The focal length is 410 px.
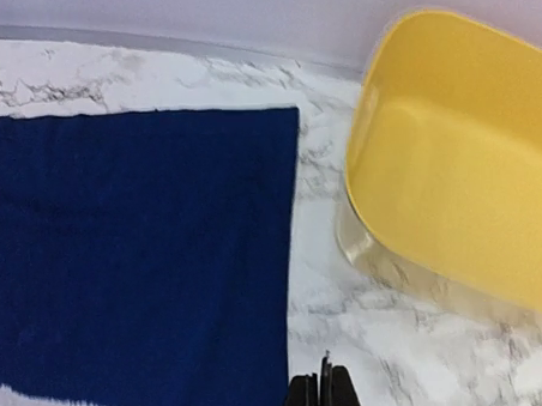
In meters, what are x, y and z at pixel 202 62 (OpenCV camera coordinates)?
(-0.071, -0.141, 0.398)

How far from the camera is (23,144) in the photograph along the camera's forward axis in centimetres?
36.2

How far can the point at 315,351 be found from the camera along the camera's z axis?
12.00 inches

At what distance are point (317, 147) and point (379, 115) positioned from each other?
0.064 meters

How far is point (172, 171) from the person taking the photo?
35.5cm

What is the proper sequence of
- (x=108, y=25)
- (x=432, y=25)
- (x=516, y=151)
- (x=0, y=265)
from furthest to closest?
(x=108, y=25), (x=516, y=151), (x=0, y=265), (x=432, y=25)

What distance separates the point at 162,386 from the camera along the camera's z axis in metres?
0.292

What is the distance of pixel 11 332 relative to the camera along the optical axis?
29.9 centimetres

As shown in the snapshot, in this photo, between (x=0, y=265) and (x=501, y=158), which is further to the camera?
(x=501, y=158)

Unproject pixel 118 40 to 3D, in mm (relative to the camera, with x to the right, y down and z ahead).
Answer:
(-171, -177, 411)

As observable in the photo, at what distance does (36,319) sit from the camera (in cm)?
30.5

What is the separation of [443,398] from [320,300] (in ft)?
0.433

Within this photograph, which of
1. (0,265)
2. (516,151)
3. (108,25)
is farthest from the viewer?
(108,25)

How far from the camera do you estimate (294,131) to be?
0.371m

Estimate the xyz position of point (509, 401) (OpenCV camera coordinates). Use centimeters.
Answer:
(20.0, 17.5, 28.6)

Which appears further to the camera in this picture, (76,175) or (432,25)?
(76,175)

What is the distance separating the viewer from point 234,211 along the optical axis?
1.126ft

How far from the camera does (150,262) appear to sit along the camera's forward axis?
32.6 centimetres

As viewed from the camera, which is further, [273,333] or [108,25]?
[108,25]

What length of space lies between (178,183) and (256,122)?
0.090 m

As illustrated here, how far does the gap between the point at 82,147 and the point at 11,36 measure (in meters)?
0.219

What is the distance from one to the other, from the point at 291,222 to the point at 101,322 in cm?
17.8

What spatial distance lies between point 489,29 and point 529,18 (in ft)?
0.183
